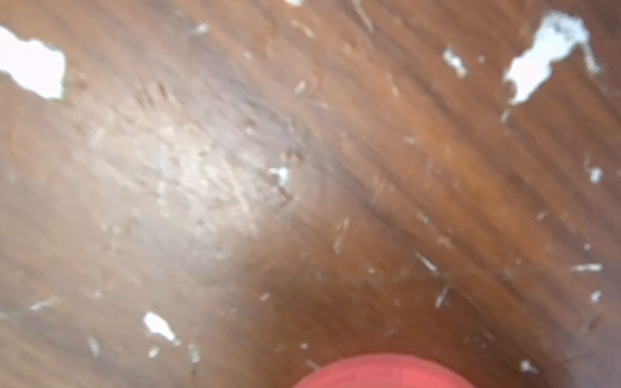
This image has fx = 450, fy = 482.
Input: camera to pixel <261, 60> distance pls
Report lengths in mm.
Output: 78
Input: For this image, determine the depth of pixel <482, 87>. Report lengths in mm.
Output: 73
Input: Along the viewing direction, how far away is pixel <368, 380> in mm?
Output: 81
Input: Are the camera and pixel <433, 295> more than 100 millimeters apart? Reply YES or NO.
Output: NO
